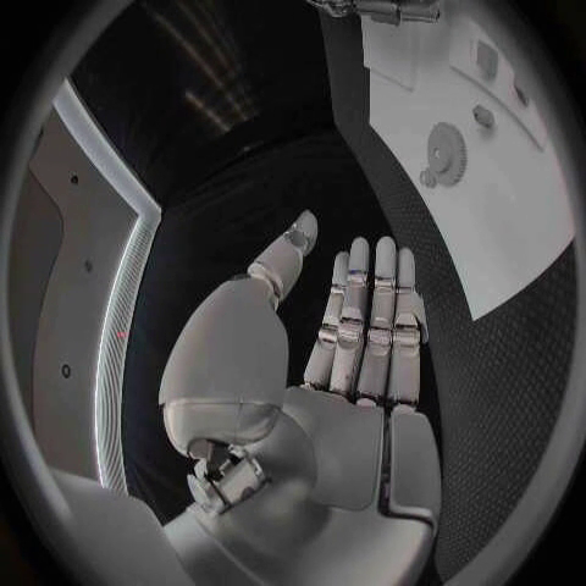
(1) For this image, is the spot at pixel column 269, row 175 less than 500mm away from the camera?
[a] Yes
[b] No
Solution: b
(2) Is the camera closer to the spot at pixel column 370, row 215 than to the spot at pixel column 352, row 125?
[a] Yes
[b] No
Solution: b
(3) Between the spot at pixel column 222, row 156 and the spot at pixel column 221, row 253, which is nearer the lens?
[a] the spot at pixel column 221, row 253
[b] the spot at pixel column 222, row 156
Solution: a
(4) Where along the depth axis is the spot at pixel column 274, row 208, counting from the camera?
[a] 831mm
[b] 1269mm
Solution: a
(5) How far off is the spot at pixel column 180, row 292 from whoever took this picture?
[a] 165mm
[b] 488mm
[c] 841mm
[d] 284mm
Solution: c
